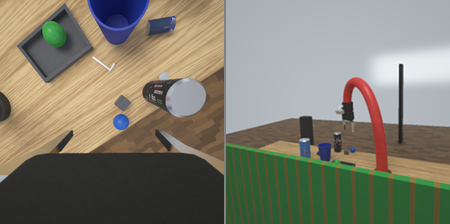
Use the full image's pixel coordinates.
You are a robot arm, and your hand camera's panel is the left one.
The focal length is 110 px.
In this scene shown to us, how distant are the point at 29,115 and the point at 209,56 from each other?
18.30 inches

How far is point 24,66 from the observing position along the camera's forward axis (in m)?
0.263

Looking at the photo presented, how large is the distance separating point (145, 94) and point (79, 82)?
0.521 feet

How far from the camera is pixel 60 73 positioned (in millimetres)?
262

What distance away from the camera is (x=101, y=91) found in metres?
0.274

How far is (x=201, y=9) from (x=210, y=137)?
1225mm

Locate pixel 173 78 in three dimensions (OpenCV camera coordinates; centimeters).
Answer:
(14.6, -8.1, 26.3)

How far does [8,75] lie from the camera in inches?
10.59

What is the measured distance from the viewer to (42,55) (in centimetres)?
25.4

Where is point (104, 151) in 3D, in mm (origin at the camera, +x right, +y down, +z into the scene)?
(-76, 399, 1128)

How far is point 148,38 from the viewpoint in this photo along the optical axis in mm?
244

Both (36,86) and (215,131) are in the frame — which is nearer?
(36,86)

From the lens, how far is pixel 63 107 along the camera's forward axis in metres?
0.286

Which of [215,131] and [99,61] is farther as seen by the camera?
[215,131]

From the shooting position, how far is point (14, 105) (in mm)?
287

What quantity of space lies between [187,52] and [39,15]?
13.23 inches
